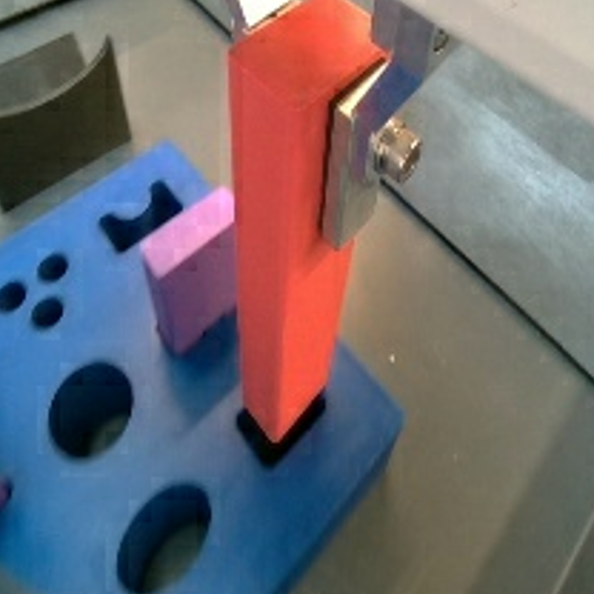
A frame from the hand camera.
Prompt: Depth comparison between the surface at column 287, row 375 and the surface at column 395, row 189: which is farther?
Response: the surface at column 395, row 189

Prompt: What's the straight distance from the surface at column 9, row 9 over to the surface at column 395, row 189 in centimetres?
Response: about 45.6 cm

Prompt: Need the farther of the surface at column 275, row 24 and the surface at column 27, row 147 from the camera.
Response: the surface at column 27, row 147

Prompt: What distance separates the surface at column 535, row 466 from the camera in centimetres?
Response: about 28.0 cm

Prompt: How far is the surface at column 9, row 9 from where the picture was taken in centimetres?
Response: about 48.2 cm

